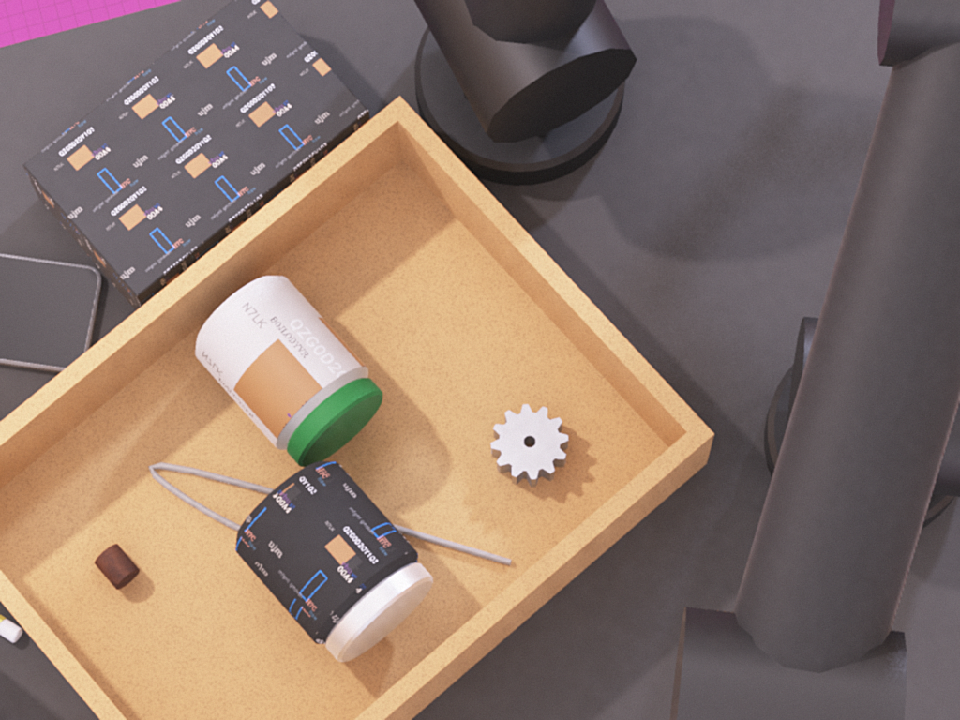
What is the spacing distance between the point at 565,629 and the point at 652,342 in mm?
199

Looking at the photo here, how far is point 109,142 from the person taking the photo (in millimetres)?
1855

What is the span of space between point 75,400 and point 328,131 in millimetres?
237

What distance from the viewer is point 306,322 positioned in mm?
1814

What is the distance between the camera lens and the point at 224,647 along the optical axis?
5.987 ft

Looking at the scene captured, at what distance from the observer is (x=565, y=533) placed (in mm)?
1843

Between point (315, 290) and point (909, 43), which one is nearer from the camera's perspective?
point (909, 43)

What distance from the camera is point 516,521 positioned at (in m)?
1.845

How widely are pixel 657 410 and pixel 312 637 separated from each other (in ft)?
0.852

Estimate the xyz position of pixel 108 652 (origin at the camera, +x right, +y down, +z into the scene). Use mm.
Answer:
(-236, 186, 1825)

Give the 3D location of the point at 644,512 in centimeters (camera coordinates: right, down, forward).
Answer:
(10.5, 9.7, 183.2)

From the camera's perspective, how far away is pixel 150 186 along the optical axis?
6.057 feet

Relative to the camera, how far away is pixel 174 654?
182.4 cm

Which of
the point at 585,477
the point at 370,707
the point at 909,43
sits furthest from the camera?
the point at 585,477

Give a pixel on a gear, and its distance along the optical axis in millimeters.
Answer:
(524, 435), 1839 millimeters

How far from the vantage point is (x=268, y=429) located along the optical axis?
1.812 meters

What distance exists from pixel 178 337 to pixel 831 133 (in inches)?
17.91

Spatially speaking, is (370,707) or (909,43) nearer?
(909,43)
